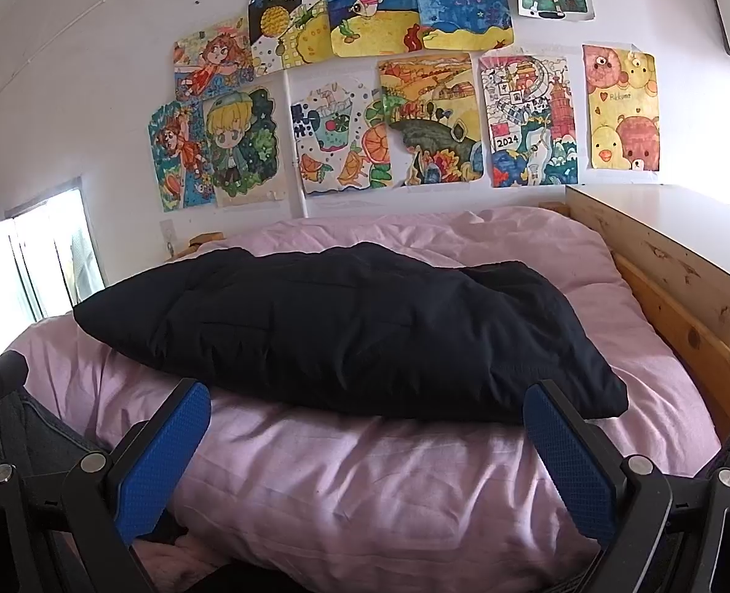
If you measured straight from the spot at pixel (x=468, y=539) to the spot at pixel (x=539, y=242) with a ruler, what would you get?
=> approx 22.5 inches
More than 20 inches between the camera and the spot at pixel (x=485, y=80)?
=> Yes
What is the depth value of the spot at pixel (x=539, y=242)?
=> 25.9 inches from the camera.
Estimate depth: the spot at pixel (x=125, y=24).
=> Roughly 37.2 inches.
